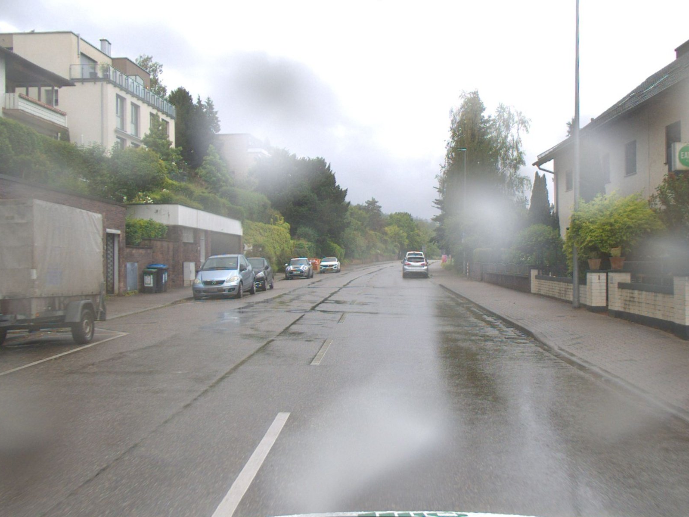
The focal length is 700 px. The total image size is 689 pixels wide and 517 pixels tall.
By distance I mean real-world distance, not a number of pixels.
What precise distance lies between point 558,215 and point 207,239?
18742 mm

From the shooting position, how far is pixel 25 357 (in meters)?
11.2

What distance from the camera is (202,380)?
865cm

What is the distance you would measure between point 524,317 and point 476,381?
27.3 ft

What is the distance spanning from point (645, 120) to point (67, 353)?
74.2 feet

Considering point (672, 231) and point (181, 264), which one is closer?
point (672, 231)

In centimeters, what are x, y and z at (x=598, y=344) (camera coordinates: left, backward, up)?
(-445, -1197, -144)

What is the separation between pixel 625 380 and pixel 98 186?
90.8 ft

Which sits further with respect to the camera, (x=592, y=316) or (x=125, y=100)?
(x=125, y=100)

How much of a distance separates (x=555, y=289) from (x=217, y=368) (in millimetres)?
15434

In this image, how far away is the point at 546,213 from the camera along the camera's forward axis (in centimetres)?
4223

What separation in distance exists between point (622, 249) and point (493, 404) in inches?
491

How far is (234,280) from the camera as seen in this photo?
2595cm

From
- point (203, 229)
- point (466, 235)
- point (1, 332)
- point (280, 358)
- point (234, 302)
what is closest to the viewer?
point (280, 358)

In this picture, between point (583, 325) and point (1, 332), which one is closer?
point (1, 332)

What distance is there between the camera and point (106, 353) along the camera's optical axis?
1118cm

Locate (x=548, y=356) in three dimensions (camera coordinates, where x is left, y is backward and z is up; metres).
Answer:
(-3.16, -10.62, -1.45)

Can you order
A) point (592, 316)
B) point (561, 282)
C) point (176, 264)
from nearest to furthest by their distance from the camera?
point (592, 316), point (561, 282), point (176, 264)

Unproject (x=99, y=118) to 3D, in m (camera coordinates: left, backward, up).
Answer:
(18.46, -53.31, 10.08)

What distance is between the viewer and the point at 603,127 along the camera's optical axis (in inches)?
1098

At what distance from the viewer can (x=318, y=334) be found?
1346 cm

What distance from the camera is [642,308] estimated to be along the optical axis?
576 inches

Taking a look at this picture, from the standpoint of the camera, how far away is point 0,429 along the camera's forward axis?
1130 cm
